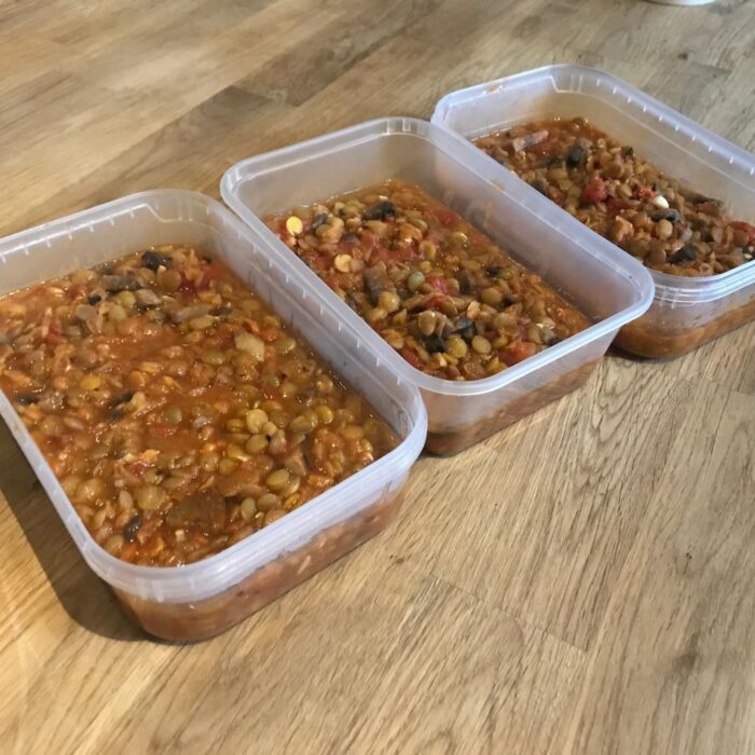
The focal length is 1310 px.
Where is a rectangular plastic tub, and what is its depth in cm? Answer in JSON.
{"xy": [490, 215], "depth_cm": 60.4}
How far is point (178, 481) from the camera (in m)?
0.474
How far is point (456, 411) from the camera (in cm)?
50.4
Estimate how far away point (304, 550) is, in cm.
46.3
